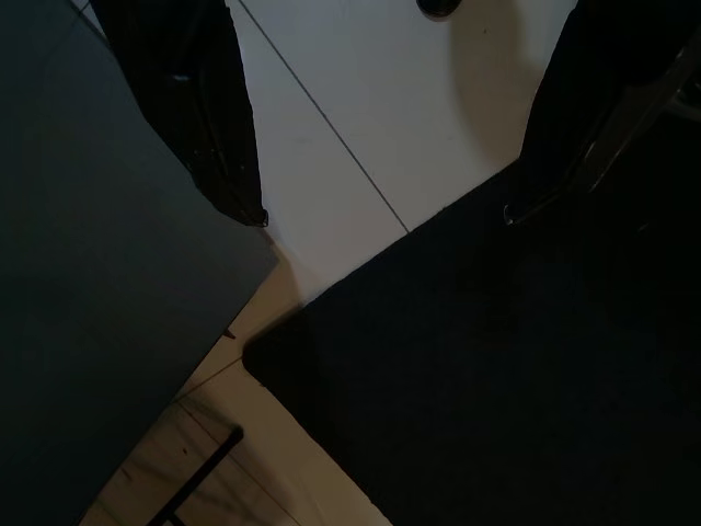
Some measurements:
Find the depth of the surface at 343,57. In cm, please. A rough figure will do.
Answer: 66 cm
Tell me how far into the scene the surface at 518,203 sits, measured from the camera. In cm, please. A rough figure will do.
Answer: 11 cm
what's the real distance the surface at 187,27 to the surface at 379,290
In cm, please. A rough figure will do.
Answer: 68 cm
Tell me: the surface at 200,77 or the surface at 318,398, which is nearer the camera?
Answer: The surface at 200,77
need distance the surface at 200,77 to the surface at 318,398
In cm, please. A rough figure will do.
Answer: 81 cm
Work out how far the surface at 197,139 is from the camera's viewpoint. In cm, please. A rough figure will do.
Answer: 8 cm
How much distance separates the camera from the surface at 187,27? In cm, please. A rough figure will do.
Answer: 7 cm
